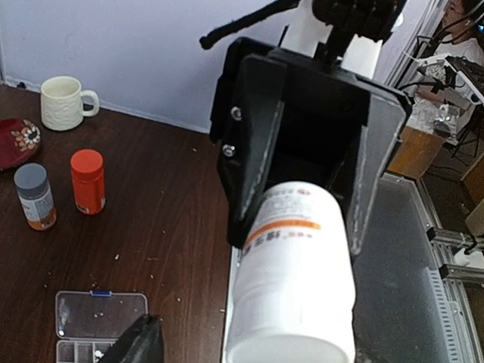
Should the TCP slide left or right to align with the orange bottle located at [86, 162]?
The orange bottle located at [86, 162]? left.
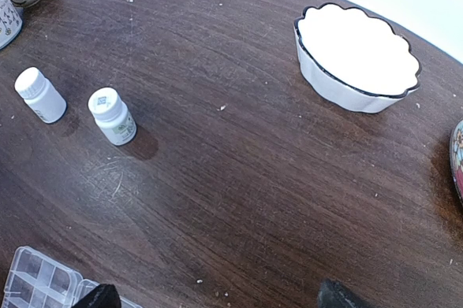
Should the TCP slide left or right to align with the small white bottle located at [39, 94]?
The small white bottle located at [39, 94]? left.
